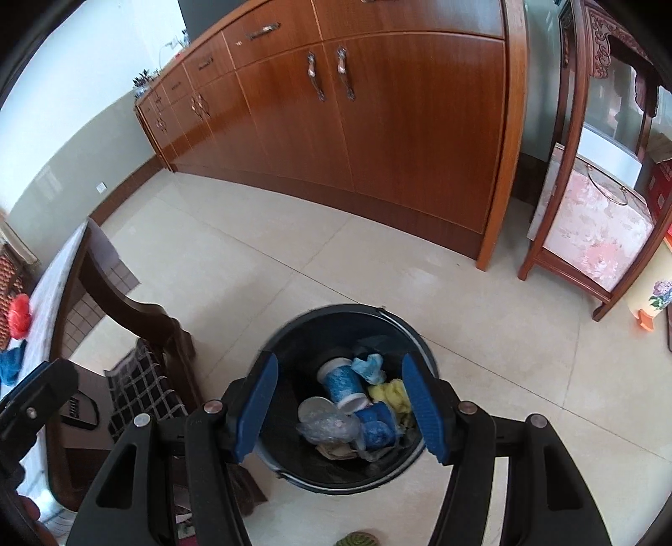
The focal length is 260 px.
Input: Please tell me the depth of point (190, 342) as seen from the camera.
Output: 64.8cm
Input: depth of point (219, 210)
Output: 107.7cm
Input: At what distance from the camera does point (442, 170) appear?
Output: 49.3cm
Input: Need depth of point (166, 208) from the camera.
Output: 129.9cm
